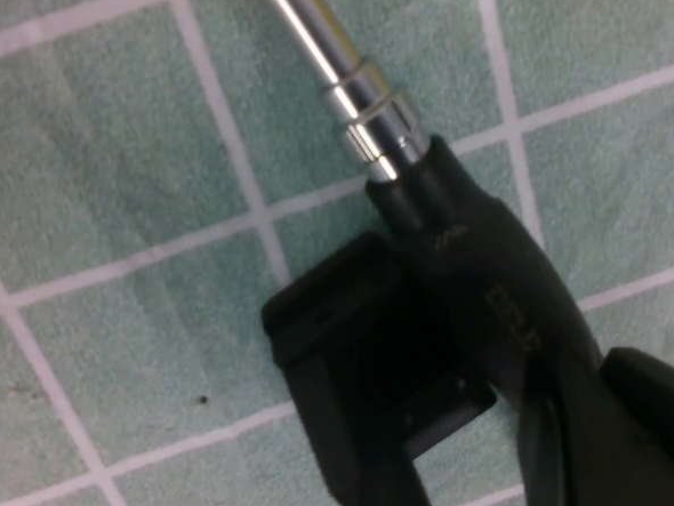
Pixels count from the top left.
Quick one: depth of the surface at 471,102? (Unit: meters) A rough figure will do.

approximately 0.12 meters

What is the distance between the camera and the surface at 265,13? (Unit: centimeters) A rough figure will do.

approximately 11 centimeters

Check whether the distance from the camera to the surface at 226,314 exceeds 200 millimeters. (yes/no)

no

